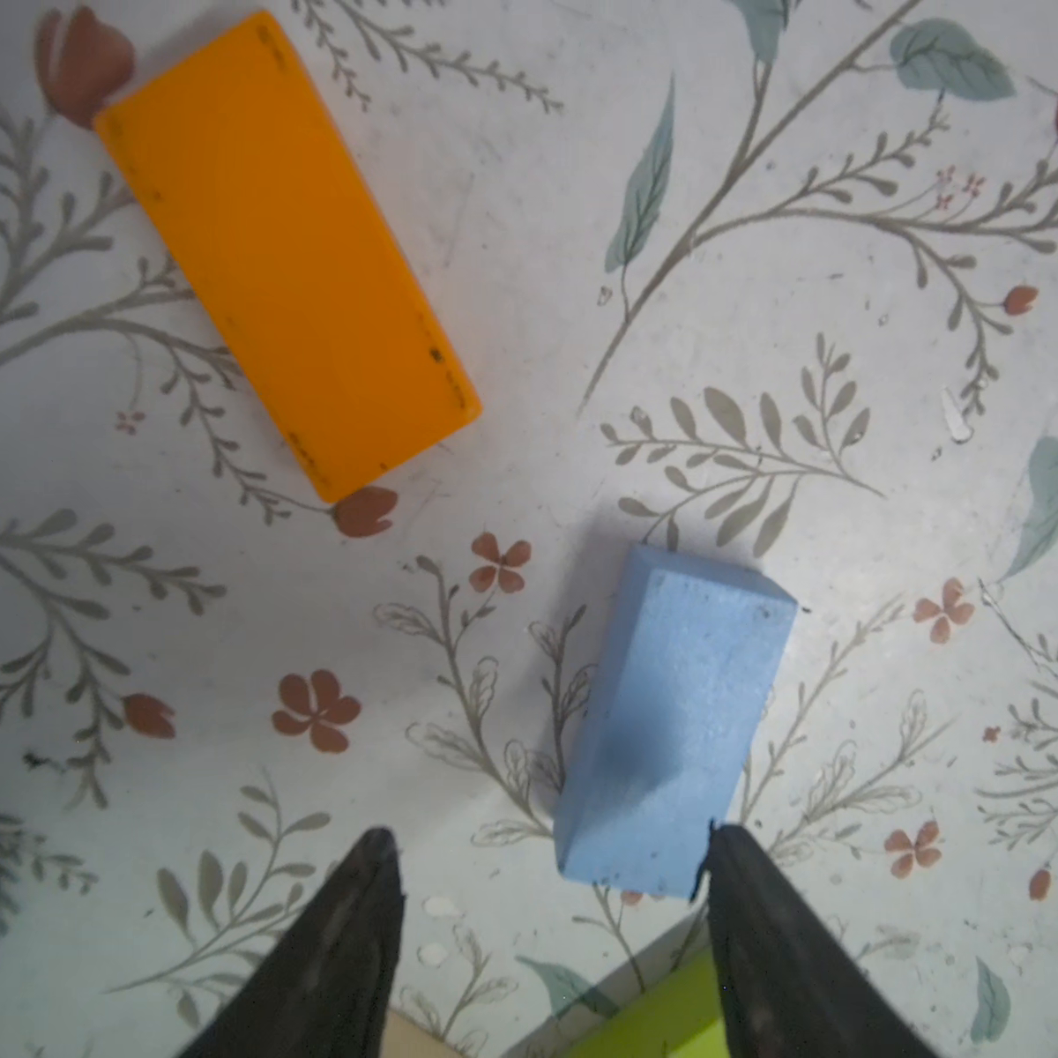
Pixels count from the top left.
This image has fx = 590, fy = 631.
- In this image, is the orange block at (289,257) narrower than 5 cm?
a: No
b: Yes
- b
- How far away does the orange block at (289,257) sit from the point where this was shot?
a: 14.4 cm
b: 8.6 cm
c: 40.1 cm
d: 24.0 cm
- b
- Checking: how far is the light blue block at (673,715) from my camera right now?
a: 10.8 cm
b: 20.1 cm
- a
